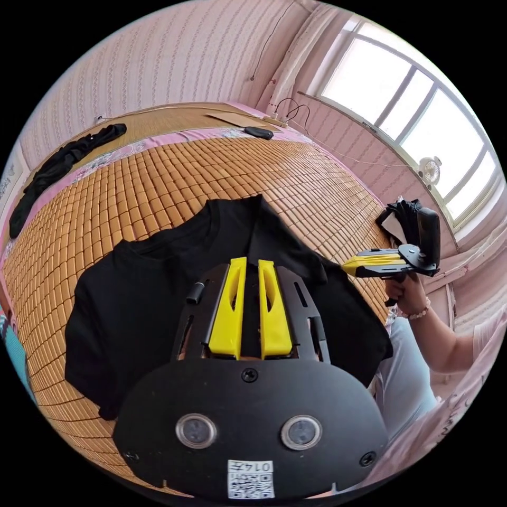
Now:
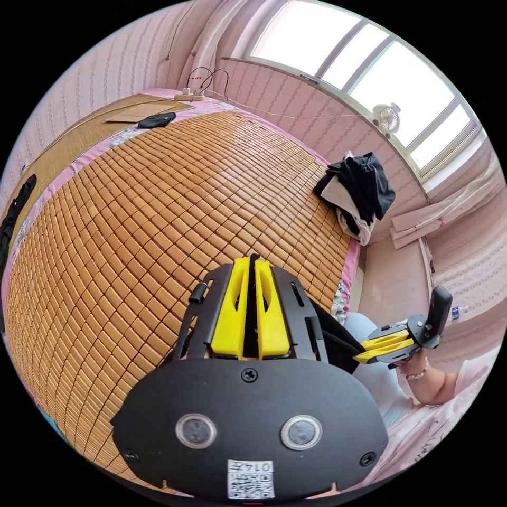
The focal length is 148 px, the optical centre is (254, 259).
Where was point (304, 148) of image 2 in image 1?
[365, 187]
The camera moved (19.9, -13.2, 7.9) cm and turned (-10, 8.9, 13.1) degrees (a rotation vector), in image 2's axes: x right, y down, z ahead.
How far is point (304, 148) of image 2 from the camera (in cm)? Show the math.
Match in image 1: (365, 187)
Lens distortion: too large to triangulate
Depth by eye ≈ 68.1 cm
